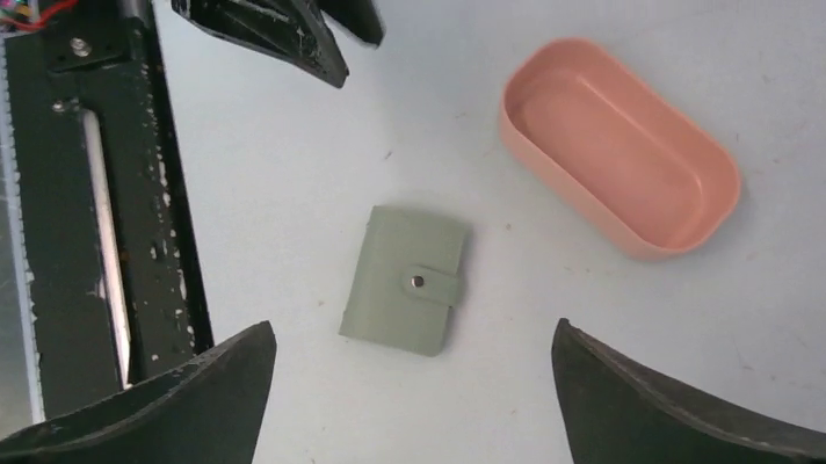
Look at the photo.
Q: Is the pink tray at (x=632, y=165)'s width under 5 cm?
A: No.
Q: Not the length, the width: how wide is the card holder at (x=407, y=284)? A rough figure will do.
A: 8 cm.
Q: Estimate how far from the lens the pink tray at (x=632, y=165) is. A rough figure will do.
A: 41 cm.
